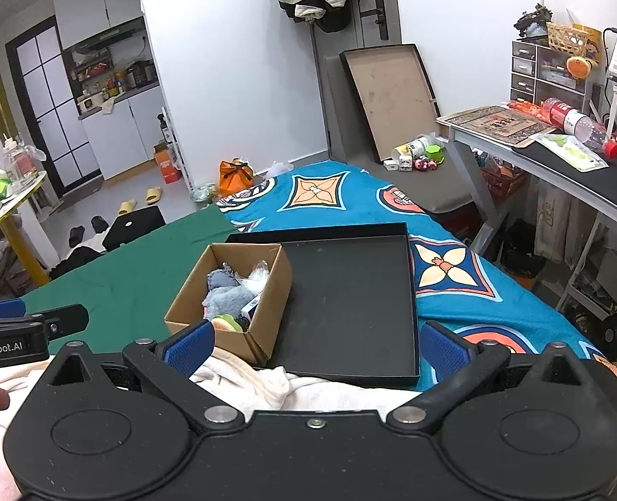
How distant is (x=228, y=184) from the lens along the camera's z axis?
1.696m

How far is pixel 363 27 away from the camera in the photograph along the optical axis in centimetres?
120.7

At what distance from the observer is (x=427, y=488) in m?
0.037

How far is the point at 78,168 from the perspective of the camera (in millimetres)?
2695

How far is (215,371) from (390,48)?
115.5 cm

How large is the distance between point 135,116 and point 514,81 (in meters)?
2.793

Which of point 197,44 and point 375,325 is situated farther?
point 197,44

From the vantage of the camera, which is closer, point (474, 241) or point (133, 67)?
point (474, 241)

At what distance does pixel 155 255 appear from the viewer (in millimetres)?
793

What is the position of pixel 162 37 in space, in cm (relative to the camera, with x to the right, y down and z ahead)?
(-76.2, -109.3, 126.0)

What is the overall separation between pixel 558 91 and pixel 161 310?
1040 millimetres

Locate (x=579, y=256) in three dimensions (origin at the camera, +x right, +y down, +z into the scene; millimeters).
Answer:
(714, 19, 622)

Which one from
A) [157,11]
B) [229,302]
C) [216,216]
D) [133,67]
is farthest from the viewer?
[133,67]

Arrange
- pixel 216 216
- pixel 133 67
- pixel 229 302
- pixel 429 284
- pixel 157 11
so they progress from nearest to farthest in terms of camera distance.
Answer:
pixel 229 302 < pixel 429 284 < pixel 216 216 < pixel 157 11 < pixel 133 67

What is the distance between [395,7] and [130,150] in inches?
98.08

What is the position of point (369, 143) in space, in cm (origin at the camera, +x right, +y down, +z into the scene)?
(20.8, -36.6, 104.2)

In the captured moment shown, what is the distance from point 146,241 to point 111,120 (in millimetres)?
2196

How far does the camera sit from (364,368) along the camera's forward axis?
45.3cm

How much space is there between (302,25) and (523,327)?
1852 mm

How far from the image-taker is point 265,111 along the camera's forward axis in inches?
68.82

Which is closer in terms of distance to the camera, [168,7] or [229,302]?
[229,302]

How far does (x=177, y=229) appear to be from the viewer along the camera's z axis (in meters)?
0.874

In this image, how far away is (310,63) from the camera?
5.578ft
